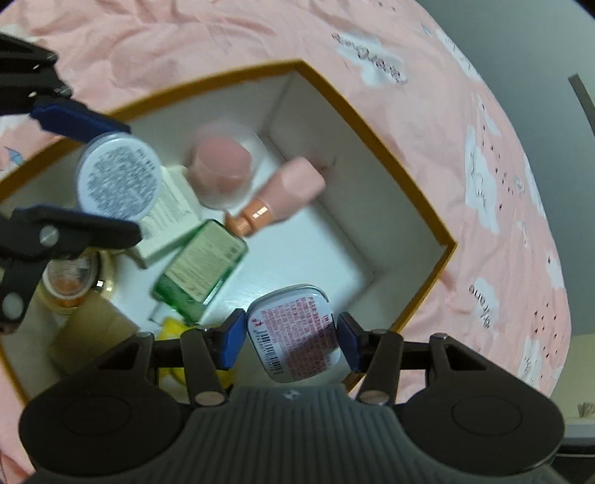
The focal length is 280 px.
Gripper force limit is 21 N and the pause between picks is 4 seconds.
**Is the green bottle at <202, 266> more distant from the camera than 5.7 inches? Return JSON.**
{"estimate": true}

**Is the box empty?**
No, there are several items inside it.

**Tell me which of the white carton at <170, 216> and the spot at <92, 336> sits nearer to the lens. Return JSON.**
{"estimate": "spot at <92, 336>"}

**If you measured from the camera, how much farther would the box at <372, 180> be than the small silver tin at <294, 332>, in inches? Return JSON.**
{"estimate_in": 4.3}

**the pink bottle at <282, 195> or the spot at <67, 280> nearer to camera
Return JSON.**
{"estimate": "spot at <67, 280>"}

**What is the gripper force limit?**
21 N

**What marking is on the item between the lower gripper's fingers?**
It has a barcode and small printed text on a pinkish label.

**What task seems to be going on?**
Moving small containers into or out of a box

